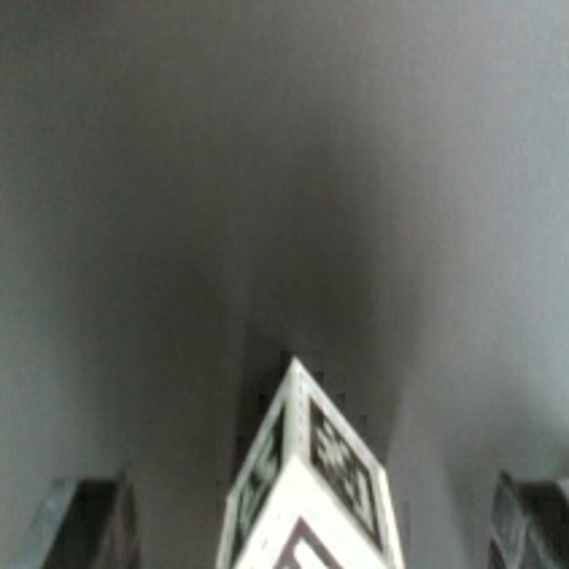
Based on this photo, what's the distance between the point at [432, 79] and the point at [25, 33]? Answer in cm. 9.5 cm.
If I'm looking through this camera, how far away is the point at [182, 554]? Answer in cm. 12.1 cm.
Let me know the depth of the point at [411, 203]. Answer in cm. 10.3 cm.
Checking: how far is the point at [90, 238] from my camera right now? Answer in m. 0.108 m.
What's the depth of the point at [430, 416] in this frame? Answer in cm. 11.2 cm.
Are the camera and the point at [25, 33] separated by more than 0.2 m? Nope.
